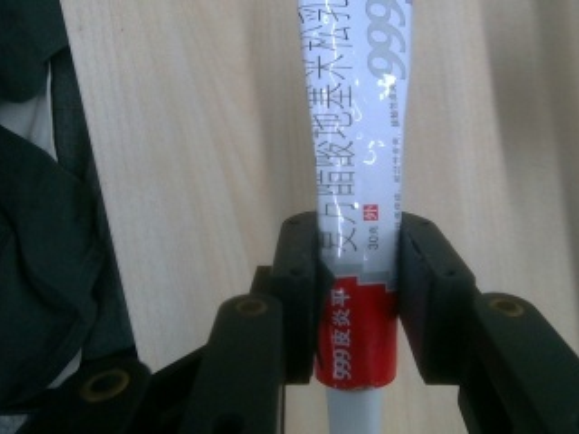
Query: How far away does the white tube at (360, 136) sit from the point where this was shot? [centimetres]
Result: 7.5
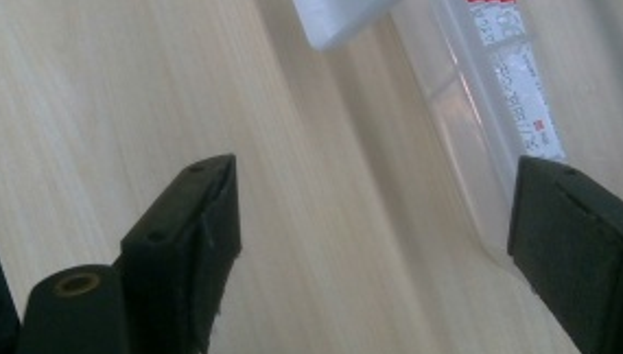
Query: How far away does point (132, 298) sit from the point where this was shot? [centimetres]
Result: 7.1
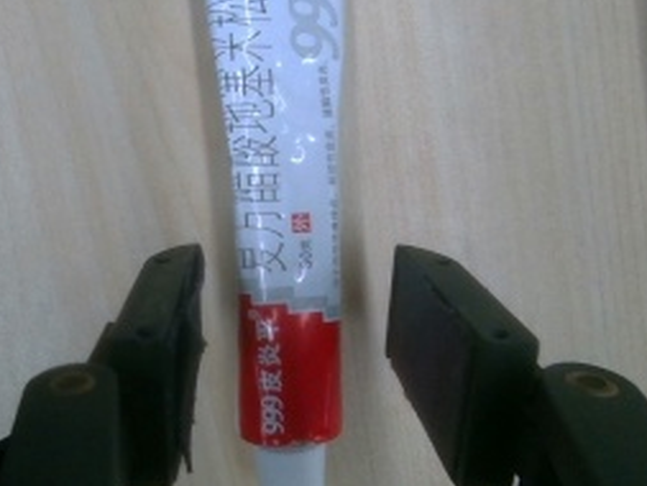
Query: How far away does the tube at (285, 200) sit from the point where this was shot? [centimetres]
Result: 10.5
